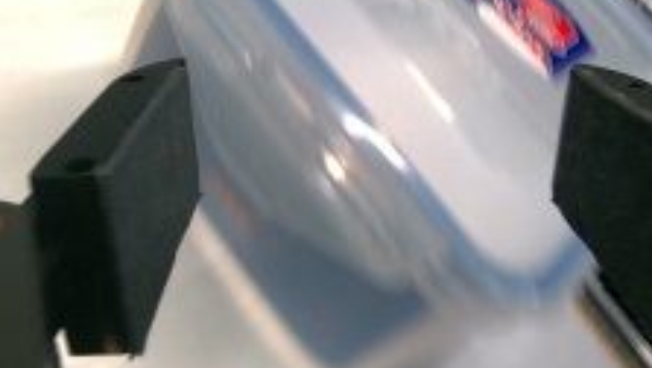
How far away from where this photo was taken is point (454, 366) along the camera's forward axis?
0.48 meters

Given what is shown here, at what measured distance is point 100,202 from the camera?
0.225ft

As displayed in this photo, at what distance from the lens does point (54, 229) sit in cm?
7.0

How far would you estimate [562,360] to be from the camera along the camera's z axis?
0.54 metres

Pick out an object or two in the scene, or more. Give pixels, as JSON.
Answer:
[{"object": "container", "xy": [404, 92]}]
